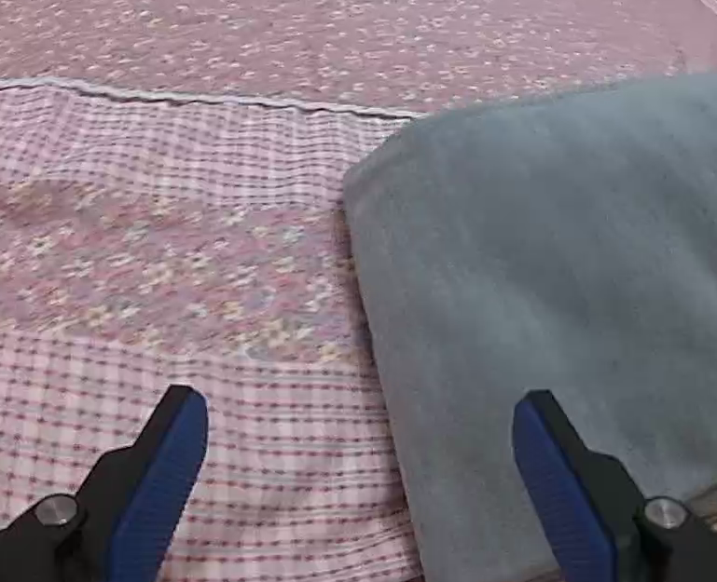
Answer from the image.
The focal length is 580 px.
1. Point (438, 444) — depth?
Its depth is about 17.1 centimeters.
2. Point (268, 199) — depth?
Its depth is about 25.0 centimeters.
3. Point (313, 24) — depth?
Its depth is about 36.8 centimeters.
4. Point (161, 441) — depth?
Its depth is about 9.3 centimeters.
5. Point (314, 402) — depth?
Its depth is about 19.6 centimeters.
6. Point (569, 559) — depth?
Its depth is about 8.1 centimeters.
